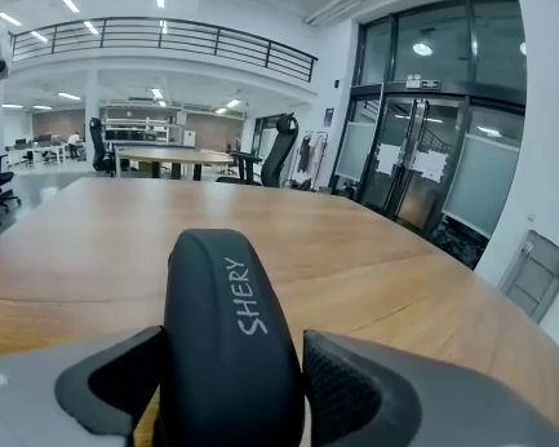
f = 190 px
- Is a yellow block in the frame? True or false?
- false
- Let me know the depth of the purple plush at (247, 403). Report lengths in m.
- This photo doesn't show any purple plush.
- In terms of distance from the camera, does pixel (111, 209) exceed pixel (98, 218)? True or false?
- true
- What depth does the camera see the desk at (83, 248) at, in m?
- It's 0.148 meters away.
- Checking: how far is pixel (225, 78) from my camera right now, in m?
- It's 3.702 meters away.
